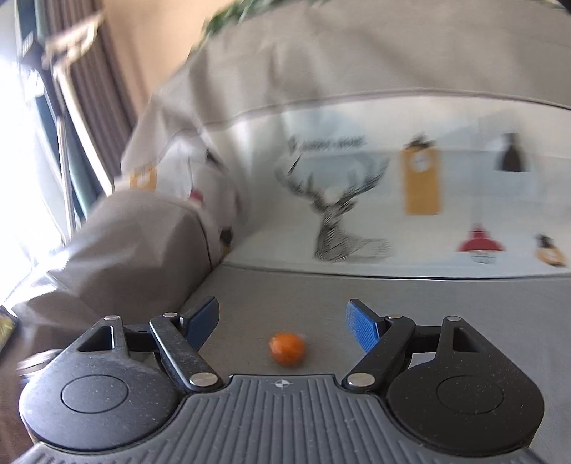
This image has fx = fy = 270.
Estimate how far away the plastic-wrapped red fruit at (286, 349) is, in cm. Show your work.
Physical size ≈ 3.9 cm
Opposite edges: (269, 349), (304, 349)
Size in pixels = 304 − 269 = 35 px
Distance from the camera = focal length × physical size / size in pixels = 270 × 3.9 / 35 = 30.1 cm
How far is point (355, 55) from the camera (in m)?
0.347
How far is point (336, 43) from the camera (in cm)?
34.8
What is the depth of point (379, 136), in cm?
39.3
